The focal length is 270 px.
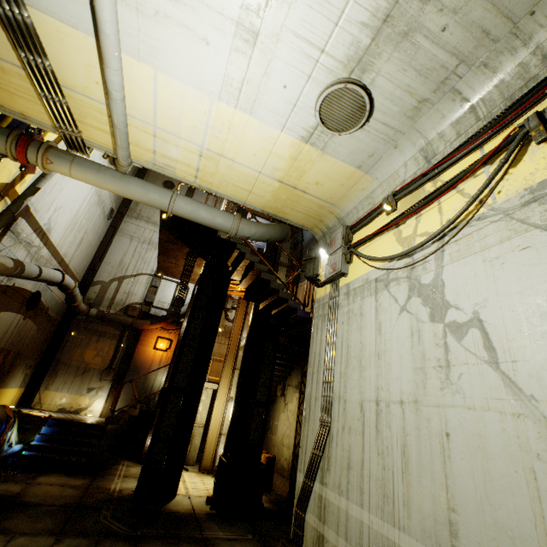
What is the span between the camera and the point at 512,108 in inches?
122

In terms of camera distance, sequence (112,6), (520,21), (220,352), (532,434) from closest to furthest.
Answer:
1. (532,434)
2. (520,21)
3. (112,6)
4. (220,352)

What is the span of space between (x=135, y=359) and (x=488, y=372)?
16.1 meters

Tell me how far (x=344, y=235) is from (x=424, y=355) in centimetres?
300

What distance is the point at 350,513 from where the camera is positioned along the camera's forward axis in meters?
3.56

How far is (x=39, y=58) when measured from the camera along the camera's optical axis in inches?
159

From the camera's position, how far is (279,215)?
665 centimetres

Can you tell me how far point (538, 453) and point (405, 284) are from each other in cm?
218

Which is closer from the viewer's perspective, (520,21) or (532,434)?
(532,434)

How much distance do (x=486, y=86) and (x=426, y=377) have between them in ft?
12.1

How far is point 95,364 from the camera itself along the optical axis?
559 inches

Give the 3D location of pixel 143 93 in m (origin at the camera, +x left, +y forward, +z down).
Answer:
(2.10, 4.41, -2.90)

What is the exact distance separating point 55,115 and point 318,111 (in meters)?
4.66

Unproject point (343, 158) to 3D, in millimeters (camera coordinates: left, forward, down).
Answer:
(-1249, 4902, -2061)

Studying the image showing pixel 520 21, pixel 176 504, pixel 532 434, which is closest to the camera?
pixel 532 434

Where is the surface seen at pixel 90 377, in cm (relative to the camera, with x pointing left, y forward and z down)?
(933, 1392, 529)

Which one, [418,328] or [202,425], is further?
[202,425]

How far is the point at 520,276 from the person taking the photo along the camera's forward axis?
2586mm

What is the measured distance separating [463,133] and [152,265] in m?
16.8

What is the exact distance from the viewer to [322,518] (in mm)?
3996

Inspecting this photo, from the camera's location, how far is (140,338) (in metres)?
15.4

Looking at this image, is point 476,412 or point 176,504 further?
point 176,504

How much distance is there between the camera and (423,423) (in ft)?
9.91
